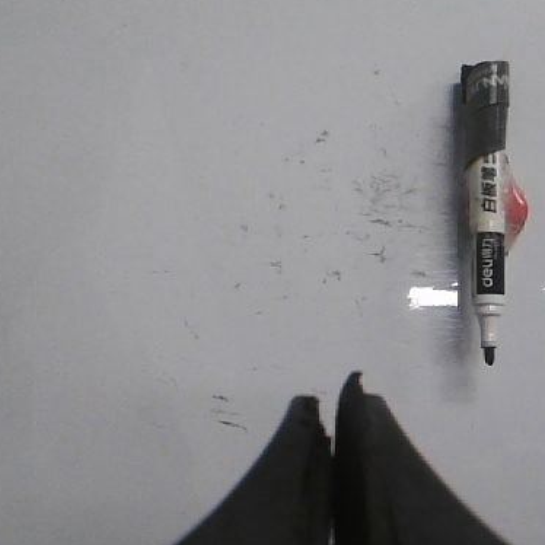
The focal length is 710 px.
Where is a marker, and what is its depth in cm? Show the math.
Pixel: (493, 193)
Edges: (487, 61), (502, 311)
Size in pixels = sqrt((502 - 487)^2 + (311 - 61)^2) = 250 px
True size: about 11.3 cm
Depth = focal length * true size / size in pixels = 710 * 11.3 / 250 = 32.1 cm
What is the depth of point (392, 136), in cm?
34.7
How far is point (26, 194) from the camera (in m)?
0.346
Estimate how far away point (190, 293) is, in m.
0.342
